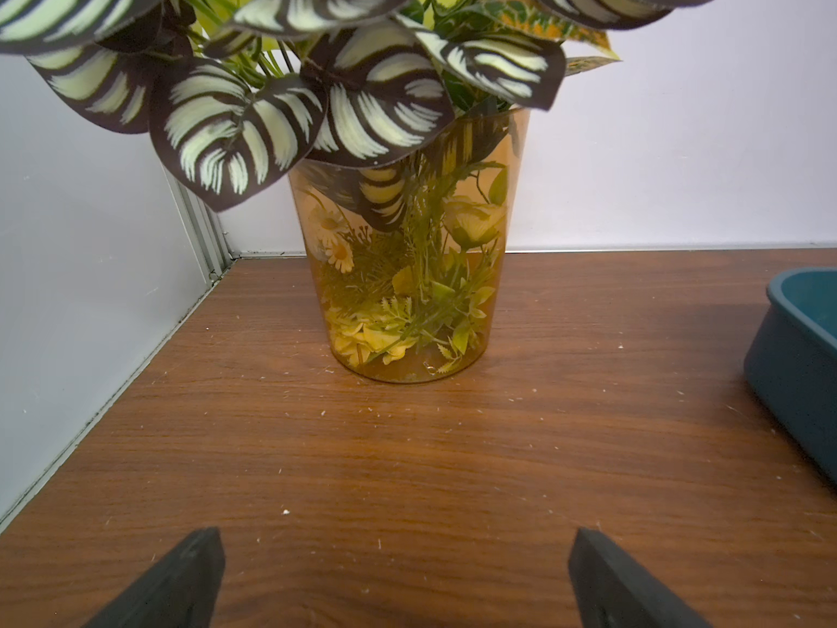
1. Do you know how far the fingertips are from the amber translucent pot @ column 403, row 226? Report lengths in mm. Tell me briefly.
The amber translucent pot @ column 403, row 226 is 164 millimeters away.
